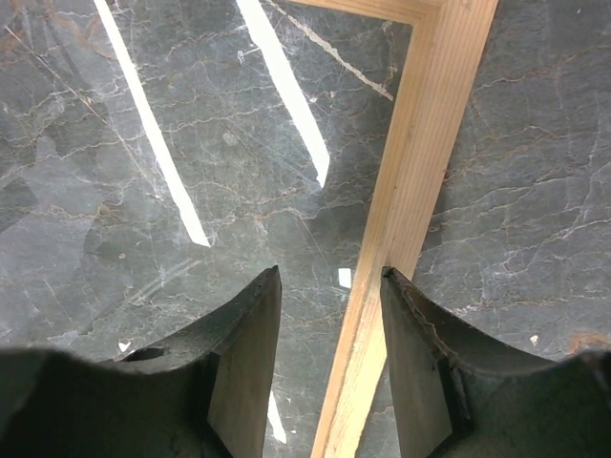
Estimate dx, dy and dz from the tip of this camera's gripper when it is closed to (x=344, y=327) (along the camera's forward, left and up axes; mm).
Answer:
(40, -9, -28)

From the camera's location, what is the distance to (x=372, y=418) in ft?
0.69

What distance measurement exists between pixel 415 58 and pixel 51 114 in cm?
14.4

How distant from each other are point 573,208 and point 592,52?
5.4 cm

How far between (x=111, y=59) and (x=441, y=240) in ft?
0.47

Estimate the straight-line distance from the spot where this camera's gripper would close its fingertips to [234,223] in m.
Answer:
0.05

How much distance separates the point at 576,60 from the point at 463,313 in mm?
105

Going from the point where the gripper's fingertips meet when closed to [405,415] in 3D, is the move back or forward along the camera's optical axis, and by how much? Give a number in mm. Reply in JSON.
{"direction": "back", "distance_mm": 59}

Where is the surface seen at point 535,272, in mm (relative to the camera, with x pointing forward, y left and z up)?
(161, -93, -18)

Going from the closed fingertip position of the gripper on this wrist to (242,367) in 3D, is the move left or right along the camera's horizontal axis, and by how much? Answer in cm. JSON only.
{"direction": "left", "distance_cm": 2.1}

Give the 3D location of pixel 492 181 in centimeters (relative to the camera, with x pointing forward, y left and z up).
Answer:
(14.9, -7.0, 1.8)

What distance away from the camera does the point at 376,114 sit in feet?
0.48

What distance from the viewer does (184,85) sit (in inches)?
6.15

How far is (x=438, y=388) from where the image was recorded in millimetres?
61

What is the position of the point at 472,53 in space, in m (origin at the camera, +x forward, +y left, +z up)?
(0.131, -0.055, 0.057)

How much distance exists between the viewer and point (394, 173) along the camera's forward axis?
153mm

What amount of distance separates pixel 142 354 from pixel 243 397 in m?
0.02

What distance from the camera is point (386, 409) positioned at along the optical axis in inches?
8.16

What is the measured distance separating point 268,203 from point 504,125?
0.09 meters

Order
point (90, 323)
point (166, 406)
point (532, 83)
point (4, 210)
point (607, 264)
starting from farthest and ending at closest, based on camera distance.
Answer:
point (90, 323)
point (4, 210)
point (607, 264)
point (532, 83)
point (166, 406)

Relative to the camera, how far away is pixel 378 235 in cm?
16.4

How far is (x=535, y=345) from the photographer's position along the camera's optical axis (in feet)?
0.57

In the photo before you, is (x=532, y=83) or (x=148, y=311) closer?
(x=532, y=83)

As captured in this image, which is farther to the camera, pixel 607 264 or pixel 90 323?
pixel 90 323

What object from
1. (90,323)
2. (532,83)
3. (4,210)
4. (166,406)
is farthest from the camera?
(90,323)

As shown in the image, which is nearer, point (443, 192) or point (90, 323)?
point (443, 192)

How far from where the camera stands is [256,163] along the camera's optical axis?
16.4 centimetres
